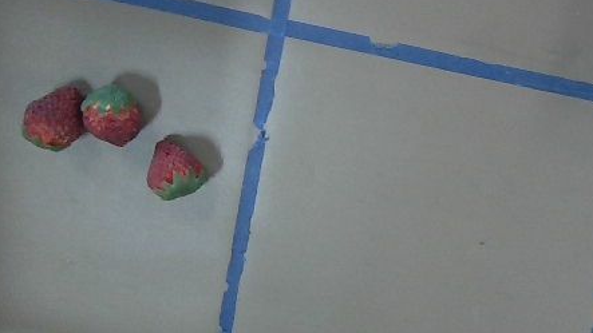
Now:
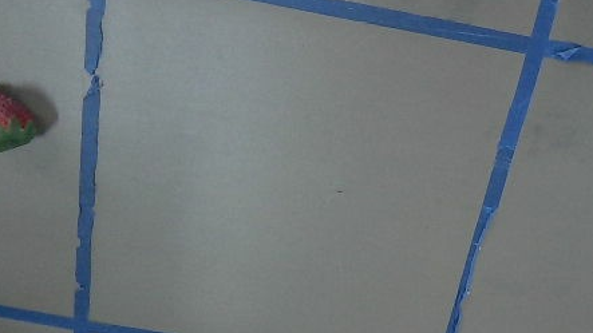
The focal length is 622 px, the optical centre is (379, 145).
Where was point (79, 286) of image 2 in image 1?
[222, 330]
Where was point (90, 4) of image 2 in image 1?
[266, 65]
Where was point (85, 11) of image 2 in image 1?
[260, 71]
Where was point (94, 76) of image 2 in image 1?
[261, 131]
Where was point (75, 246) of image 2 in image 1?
[223, 291]
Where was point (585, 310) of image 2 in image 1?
out of view
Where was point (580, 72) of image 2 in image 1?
out of view
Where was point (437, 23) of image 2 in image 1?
[588, 88]
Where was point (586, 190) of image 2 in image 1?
out of view
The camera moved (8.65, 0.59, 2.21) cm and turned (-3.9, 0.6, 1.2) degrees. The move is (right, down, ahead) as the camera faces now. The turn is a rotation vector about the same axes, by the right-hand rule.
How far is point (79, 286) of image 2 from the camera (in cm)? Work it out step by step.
In image 1: (222, 330)
Lens distortion: small
With the camera's turn undone = (222, 330) rotated by (3.9, -0.6, -1.2) degrees = (221, 288)
Shift in x = 221 - 79 = 142 px
Pixels from centre = 221 - 379 = -158 px
Depth = (focal length × move right - pixels from centre × move ahead) / shift = (622 × 8.65 - (-158) × 2.21) / 142 = (5380.3 - (-349.18)) / 142 = 5729.48 / 142 = 40.3 cm
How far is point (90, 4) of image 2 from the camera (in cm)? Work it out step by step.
In image 1: (266, 65)
Lens distortion: small
With the camera's turn undone = (266, 65) rotated by (3.9, -0.6, -1.2) degrees = (256, 24)
Shift in x = 256 - 90 = 166 px
Pixels from centre = 256 - 379 = -123 px
Depth = (focal length × move right - pixels from centre × move ahead) / shift = (622 × 8.65 - (-123) × 2.21) / 166 = (5380.3 - (-271.83)) / 166 = 5652.13 / 166 = 34.0 cm
